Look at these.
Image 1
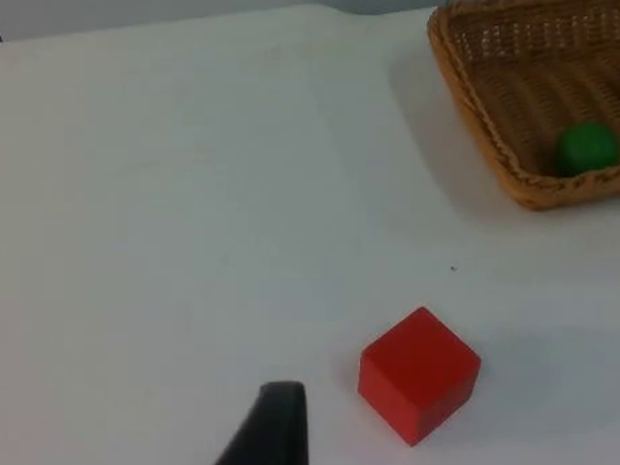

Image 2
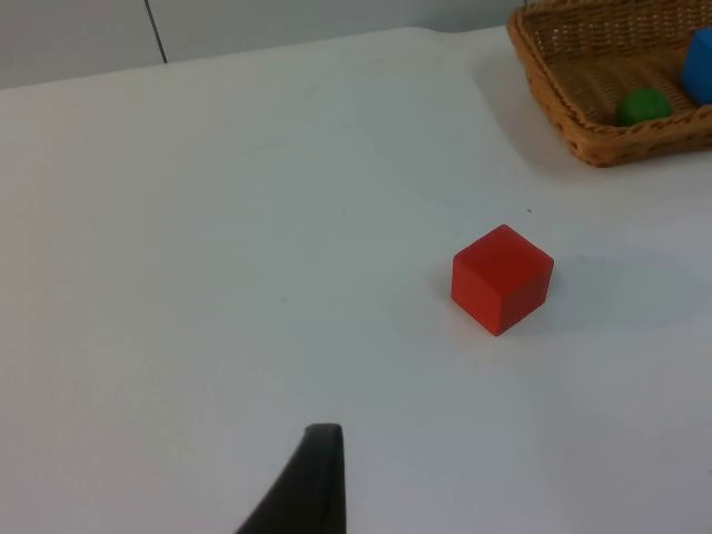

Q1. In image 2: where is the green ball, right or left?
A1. Right

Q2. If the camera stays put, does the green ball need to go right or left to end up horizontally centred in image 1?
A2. Left

